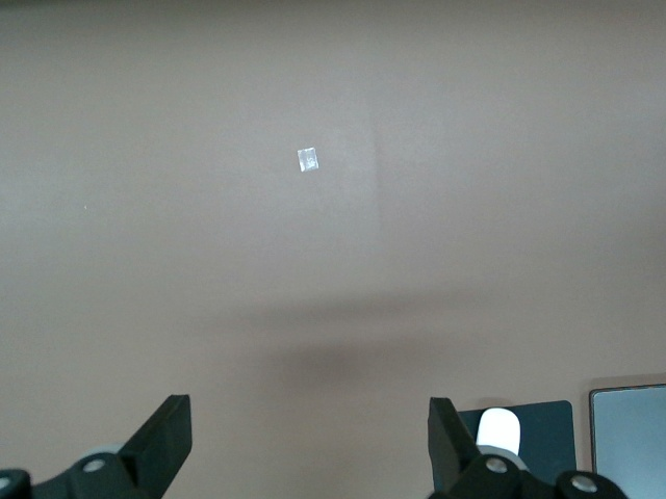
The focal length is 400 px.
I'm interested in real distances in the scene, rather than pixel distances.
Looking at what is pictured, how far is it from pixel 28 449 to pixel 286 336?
43.1cm

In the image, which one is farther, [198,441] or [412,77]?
[198,441]

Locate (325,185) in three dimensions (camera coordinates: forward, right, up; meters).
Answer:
(0.553, -0.015, 0.094)

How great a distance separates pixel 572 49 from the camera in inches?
20.66

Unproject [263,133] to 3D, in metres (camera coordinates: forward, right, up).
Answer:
(0.549, -0.099, 0.164)

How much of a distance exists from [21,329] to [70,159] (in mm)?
260

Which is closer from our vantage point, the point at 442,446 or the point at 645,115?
the point at 442,446

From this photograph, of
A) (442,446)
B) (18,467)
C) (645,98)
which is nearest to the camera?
(442,446)

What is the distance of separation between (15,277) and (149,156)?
0.27 m

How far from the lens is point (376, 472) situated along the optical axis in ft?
1.93

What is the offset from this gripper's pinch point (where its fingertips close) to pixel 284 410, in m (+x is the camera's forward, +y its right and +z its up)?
(0.419, -0.065, -0.164)

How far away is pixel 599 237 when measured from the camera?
0.55 metres

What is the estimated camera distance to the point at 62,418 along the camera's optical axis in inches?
23.48

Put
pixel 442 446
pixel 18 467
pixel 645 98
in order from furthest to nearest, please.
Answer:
pixel 18 467, pixel 645 98, pixel 442 446

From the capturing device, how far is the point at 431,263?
1.829 ft

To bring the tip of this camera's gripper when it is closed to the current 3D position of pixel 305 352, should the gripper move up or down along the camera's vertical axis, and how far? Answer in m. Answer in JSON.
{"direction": "down", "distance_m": 0.079}

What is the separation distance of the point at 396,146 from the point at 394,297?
0.683 ft

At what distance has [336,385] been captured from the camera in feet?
1.89

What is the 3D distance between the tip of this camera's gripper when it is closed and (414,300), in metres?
0.42

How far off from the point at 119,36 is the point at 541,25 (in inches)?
22.21

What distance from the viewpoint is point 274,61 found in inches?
21.23

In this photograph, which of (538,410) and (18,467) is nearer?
(538,410)

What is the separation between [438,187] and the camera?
0.55 m

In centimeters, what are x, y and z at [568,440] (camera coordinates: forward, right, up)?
(57.0, 33.2, -26.6)

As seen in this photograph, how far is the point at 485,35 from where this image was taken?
527 millimetres

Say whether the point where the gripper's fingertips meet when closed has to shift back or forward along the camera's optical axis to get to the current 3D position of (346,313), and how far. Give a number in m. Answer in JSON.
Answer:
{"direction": "forward", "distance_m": 0.403}

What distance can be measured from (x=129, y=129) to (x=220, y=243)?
20.1 cm
